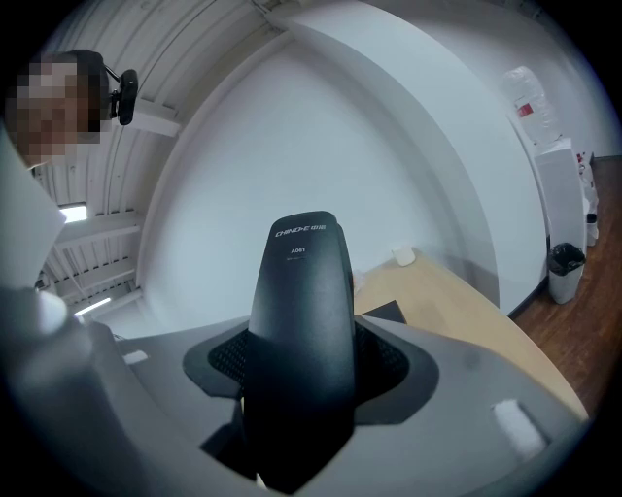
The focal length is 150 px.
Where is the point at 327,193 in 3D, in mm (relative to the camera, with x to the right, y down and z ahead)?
(91, -315, 830)

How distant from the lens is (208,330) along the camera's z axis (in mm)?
69

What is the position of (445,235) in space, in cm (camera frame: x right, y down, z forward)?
(81.6, -7.1, 70.8)

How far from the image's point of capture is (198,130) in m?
0.950

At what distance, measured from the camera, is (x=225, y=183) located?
3.196ft

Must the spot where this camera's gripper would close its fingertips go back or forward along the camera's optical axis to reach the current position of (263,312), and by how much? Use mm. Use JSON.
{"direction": "back", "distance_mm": 25}

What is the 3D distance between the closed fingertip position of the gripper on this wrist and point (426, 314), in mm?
431

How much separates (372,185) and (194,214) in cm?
144.5

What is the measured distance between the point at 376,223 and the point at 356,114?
0.682 m

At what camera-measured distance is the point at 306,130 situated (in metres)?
0.771

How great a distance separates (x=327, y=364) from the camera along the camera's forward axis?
2.55 inches

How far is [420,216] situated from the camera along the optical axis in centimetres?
72.9

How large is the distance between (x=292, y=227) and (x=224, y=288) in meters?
1.332

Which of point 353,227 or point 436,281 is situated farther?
point 353,227

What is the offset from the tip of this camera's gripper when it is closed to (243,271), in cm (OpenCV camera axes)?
(-52.0, 13.5, 95.9)

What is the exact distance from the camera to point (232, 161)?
0.928 m

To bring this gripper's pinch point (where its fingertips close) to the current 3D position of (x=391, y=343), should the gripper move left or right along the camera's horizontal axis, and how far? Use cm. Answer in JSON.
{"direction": "right", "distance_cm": 4.7}

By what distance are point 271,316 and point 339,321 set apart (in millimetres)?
40

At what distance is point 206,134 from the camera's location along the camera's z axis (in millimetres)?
938

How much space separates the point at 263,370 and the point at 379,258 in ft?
2.883

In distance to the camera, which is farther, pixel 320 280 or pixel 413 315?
pixel 413 315

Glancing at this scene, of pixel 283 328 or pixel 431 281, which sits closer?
pixel 283 328

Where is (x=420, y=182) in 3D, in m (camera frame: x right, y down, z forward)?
(0.622, -0.373, 0.686)

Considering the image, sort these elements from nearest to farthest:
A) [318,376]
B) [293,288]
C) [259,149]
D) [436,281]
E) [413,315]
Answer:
[318,376] → [293,288] → [413,315] → [436,281] → [259,149]

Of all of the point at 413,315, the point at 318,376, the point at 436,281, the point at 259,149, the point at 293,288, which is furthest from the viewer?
the point at 259,149

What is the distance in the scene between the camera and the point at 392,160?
70.0 centimetres
